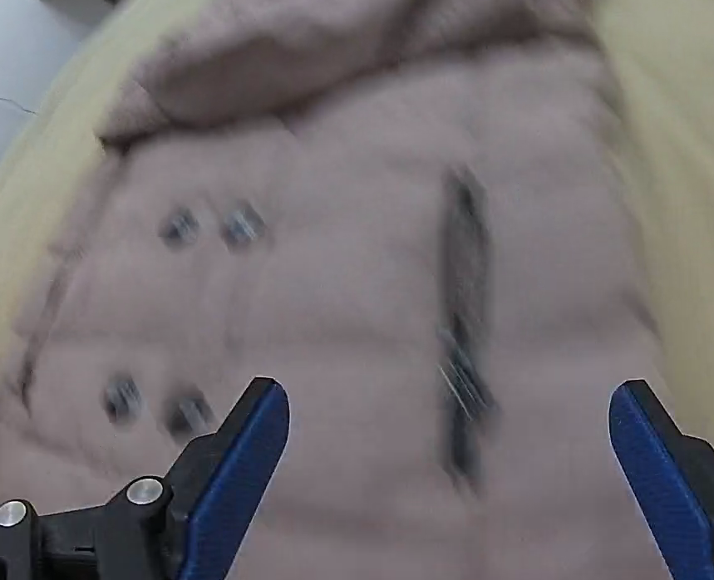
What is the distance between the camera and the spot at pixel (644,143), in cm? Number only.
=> 20.9
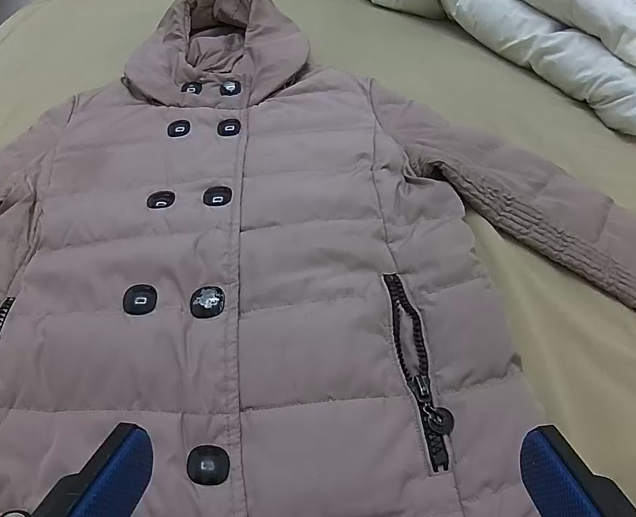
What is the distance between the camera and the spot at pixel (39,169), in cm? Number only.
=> 42.0
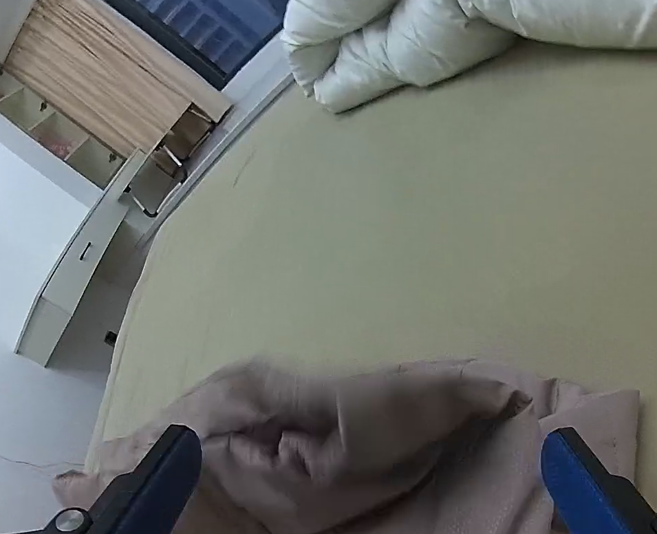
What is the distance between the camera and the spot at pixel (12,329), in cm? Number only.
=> 171.3
